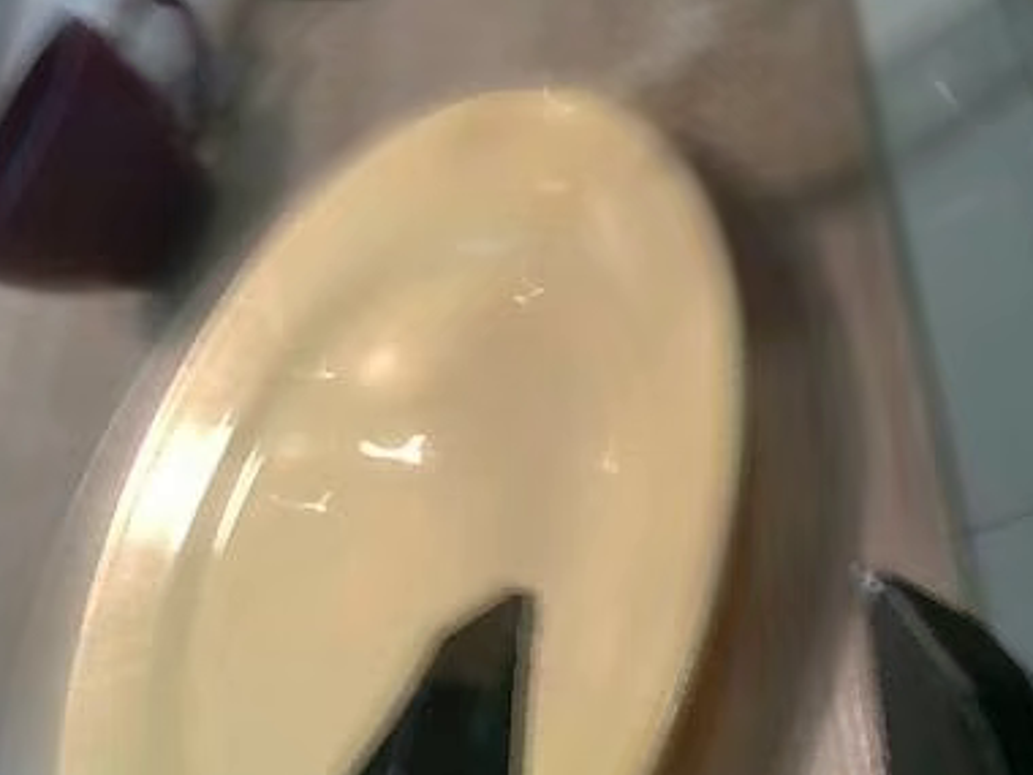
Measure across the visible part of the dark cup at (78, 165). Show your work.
Physical span ≈ 8.4 cm
Endpoints: (78, 20), (78, 286)
Span in pixels = 286 − 20 = 266 px
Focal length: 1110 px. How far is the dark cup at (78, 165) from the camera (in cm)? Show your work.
Distance from the camera = focal length × physical span / span in pixels = 1110 × 8.4 / 266 = 35.1 cm
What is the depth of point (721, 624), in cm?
15.8
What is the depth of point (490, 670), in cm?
9.1
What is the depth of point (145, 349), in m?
0.362
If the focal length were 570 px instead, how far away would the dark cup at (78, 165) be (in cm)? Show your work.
Distance from the camera = focal length × physical span / span in pixels = 570 × 8.4 / 266 = 18.0 cm
